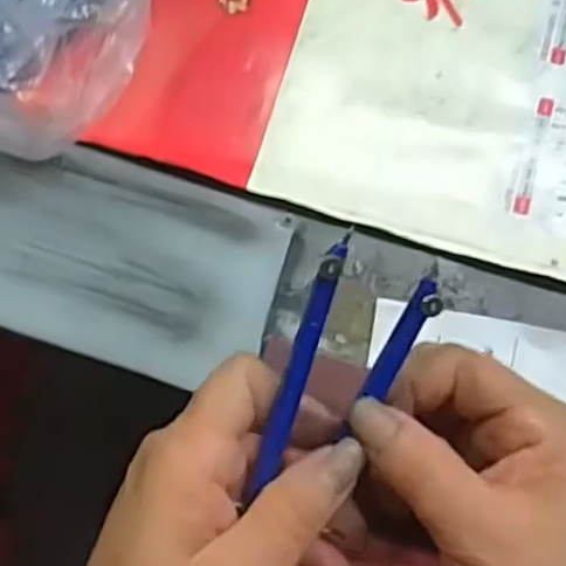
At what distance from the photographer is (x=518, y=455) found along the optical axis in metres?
0.252

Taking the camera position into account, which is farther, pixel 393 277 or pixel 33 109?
pixel 393 277

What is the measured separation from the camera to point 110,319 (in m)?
0.353

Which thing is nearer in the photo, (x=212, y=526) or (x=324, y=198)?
(x=212, y=526)

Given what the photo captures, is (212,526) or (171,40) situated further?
(171,40)

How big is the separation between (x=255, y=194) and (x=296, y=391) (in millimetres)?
138

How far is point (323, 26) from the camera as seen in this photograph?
38.3cm

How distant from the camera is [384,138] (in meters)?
0.370

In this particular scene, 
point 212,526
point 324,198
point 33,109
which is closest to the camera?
point 212,526

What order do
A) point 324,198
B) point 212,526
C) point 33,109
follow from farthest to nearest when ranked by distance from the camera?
point 324,198 > point 33,109 > point 212,526

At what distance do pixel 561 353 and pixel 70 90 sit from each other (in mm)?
255

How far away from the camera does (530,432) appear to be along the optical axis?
251 mm

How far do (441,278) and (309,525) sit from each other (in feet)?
0.519

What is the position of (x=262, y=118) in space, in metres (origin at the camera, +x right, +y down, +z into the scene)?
(-0.010, -0.083, 0.373)

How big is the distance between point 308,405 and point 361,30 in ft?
0.689

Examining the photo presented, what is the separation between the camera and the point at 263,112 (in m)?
0.374

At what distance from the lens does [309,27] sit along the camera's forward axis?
1.259 feet

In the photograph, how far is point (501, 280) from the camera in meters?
0.366

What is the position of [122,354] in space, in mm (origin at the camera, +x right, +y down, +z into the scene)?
(-75, 33, 354)

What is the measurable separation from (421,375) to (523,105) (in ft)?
0.592

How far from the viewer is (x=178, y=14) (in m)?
0.380

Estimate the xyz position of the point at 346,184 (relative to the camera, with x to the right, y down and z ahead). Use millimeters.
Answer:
(31, -48, 364)

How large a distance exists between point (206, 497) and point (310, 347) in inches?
2.24
